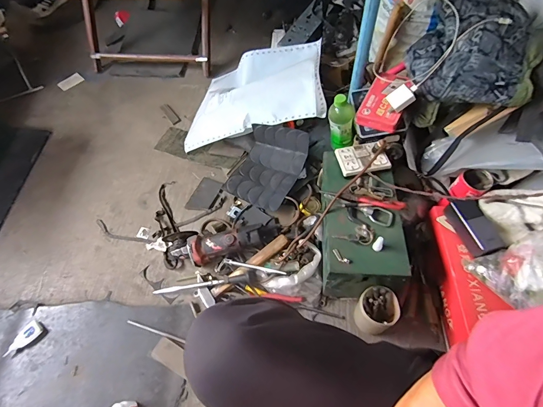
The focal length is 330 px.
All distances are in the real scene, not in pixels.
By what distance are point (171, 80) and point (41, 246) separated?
2.323 ft

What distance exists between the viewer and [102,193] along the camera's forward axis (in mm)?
968

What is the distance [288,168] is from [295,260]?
0.256 metres

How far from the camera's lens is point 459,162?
0.771 metres

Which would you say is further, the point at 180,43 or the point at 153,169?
the point at 180,43

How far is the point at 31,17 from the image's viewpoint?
1.297 meters

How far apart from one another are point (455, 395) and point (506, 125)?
640 millimetres

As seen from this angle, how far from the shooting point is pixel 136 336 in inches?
29.63

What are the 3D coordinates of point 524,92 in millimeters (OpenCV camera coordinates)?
(489, -217, 661)

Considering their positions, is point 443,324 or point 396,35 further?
point 396,35

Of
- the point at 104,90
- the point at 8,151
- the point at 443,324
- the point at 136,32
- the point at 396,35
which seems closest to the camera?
the point at 443,324

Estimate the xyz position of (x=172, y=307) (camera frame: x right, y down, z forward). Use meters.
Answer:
(-0.239, 0.248, 0.805)

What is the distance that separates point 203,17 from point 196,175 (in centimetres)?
57.7

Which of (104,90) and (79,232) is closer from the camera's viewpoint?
(79,232)

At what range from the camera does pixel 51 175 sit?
0.998 meters

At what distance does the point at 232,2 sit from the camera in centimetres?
147.3

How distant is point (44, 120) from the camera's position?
3.589ft

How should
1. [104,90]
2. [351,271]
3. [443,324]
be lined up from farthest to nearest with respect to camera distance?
[104,90]
[443,324]
[351,271]

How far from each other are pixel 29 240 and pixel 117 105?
533 mm

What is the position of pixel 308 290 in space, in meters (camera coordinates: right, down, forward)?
(0.083, 0.200, 0.784)

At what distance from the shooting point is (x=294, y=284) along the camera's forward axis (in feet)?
2.526

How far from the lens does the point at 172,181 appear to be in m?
0.990

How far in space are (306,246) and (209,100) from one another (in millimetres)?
568
